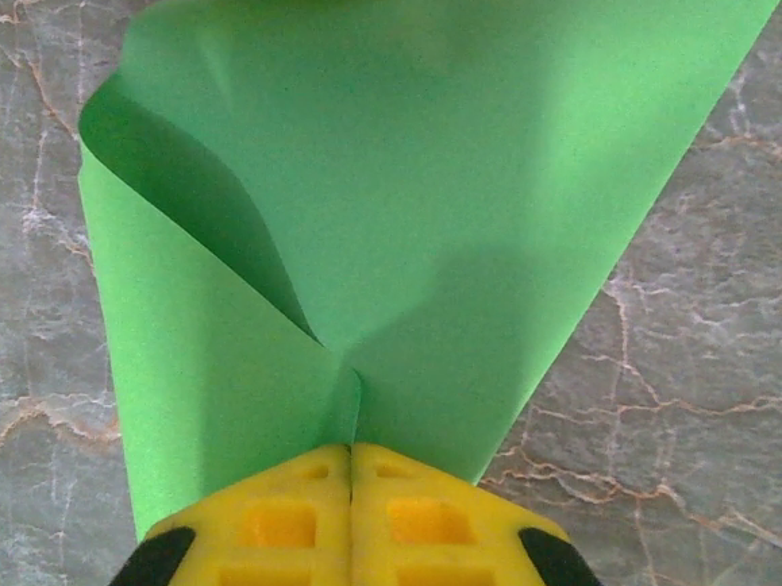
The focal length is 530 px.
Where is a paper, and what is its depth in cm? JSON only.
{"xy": [431, 155], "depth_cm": 9.2}
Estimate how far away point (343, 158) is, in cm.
9.7
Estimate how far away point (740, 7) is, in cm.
8.3
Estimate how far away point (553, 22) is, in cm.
8.7
